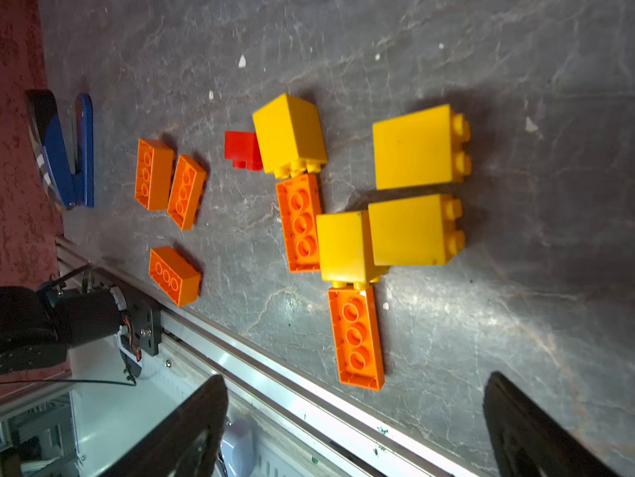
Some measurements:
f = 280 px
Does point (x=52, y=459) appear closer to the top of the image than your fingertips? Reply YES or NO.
NO.
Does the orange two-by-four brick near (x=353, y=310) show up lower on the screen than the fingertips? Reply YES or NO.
NO.
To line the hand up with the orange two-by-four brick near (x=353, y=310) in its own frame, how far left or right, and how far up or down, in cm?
Right 0.3 cm, down 4.3 cm.
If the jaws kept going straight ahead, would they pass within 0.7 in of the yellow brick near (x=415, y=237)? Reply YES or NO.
NO.
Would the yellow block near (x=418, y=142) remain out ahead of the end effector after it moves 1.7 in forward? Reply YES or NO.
YES.
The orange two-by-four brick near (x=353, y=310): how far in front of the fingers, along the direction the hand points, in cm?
8.7 cm.
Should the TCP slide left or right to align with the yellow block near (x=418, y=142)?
Right.
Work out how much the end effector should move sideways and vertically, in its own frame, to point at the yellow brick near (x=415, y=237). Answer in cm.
Right 3.3 cm, up 2.4 cm.
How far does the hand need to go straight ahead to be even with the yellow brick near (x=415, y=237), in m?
0.060 m.
